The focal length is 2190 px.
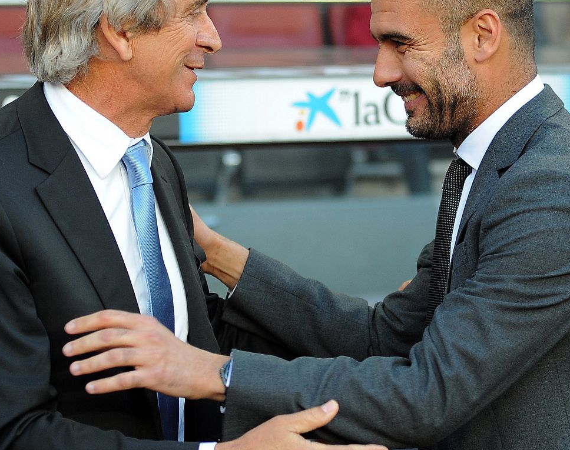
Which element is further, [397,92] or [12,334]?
[397,92]

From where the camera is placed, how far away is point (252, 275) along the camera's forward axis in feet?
14.8

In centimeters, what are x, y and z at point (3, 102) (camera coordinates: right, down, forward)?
(-76, -33, 595)

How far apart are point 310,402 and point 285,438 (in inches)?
5.4

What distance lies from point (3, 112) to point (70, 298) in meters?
0.42

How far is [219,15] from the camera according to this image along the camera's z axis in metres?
10.4

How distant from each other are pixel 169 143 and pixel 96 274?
2.55 metres

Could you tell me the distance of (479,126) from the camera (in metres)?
3.90

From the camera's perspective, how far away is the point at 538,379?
3624mm

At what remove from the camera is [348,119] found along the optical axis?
252 inches

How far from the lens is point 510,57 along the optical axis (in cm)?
385

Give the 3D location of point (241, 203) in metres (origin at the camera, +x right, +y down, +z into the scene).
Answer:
(-0.21, -0.10, 10.46)

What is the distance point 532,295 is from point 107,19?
810 millimetres

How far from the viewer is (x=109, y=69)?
3657 mm

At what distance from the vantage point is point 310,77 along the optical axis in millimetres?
6387

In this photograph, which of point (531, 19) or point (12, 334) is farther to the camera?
point (531, 19)

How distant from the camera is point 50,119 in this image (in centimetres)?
362

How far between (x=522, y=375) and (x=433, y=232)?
676 cm

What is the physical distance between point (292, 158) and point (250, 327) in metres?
7.11

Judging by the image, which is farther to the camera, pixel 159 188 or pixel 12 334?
pixel 159 188

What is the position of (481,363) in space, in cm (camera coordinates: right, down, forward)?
(31, 22, 345)
